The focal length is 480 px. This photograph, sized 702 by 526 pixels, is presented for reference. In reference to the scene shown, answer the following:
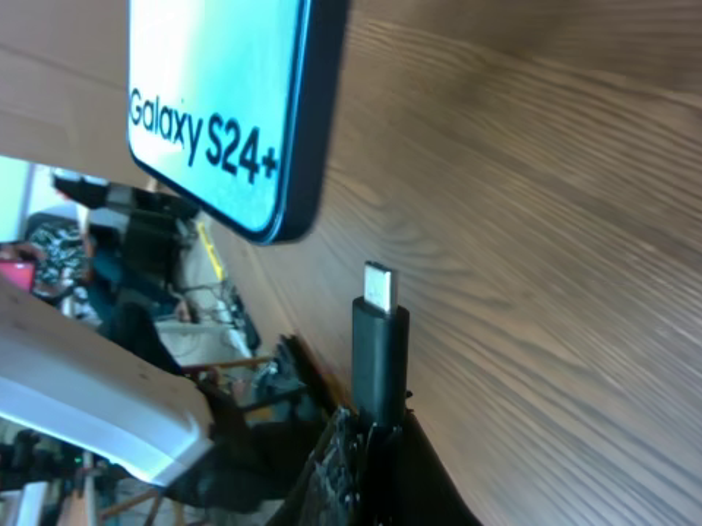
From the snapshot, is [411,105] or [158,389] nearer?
[158,389]

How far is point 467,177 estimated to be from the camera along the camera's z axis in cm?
38.3

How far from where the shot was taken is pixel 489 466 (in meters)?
0.327

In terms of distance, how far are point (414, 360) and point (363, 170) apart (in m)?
0.214

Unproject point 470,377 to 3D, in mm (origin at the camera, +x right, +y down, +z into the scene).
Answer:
(90, 86, 351)

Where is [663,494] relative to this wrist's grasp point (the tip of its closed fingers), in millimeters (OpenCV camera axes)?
(157, 88, 142)

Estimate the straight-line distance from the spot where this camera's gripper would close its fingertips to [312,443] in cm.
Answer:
36.1

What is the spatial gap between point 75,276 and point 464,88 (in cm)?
301.4

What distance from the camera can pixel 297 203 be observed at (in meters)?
0.073

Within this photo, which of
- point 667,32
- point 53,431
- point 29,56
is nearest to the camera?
point 667,32

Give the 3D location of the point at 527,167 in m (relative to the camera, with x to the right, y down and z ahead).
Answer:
(0.128, -0.070, 0.335)

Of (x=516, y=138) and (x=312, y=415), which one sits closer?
(x=516, y=138)

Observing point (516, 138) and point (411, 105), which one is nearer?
point (516, 138)

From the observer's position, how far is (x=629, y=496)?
25.0cm

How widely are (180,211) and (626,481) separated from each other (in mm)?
3417

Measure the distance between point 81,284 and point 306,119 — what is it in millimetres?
3194

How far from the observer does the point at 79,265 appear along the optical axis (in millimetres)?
2934

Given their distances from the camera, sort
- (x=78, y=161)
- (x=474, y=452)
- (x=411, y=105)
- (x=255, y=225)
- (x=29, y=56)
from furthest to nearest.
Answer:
1. (x=78, y=161)
2. (x=29, y=56)
3. (x=411, y=105)
4. (x=474, y=452)
5. (x=255, y=225)

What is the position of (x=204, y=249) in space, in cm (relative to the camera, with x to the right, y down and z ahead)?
(-93.7, -9.1, 313.5)

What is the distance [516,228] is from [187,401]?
271 mm

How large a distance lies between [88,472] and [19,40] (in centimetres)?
135.4

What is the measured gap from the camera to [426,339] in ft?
1.295

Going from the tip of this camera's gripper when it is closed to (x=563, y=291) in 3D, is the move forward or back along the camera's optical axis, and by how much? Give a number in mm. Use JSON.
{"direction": "forward", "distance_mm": 204}

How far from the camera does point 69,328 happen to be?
30.4 cm

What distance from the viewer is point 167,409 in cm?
33.6

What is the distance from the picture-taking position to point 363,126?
1.705 ft

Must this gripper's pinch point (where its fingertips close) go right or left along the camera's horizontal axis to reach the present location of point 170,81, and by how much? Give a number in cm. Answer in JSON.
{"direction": "left", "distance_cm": 4.2}
